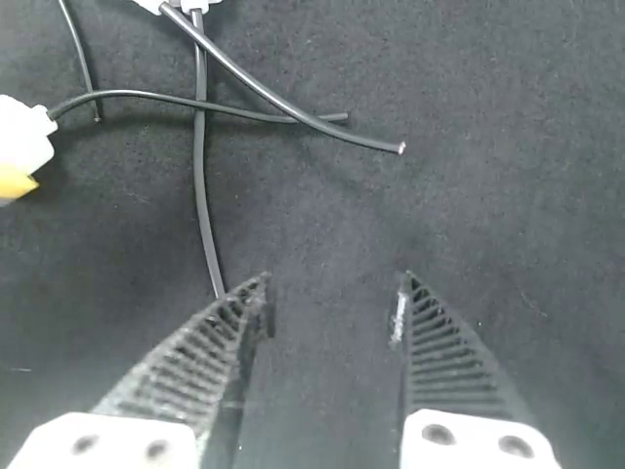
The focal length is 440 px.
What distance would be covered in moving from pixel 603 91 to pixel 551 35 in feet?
0.118

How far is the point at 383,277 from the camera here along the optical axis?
0.657ft

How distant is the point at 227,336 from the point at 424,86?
0.157m

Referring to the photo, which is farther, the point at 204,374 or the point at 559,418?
the point at 559,418

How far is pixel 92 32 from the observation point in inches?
8.01

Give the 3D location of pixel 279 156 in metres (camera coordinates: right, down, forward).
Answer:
(-0.012, -0.033, 0.203)

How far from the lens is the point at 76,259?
19.6 cm

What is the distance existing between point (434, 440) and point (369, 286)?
125mm

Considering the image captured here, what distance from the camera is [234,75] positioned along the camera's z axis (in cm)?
19.5

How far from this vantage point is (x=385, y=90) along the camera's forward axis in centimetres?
20.7

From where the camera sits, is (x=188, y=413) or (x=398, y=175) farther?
(x=398, y=175)

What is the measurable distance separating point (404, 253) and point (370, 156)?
0.047 metres

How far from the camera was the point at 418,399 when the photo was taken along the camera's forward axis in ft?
0.276

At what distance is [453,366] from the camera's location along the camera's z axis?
0.091 metres

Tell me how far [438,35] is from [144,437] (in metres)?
0.205

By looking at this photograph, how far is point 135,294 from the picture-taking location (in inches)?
7.71

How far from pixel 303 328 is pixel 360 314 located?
2.7 cm

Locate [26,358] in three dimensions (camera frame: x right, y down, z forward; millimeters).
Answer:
(-121, 56, 192)

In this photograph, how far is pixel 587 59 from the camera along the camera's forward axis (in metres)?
0.211

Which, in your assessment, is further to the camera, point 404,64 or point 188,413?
point 404,64

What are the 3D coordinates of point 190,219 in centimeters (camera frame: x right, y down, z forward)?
(-5.2, -0.4, 19.9)
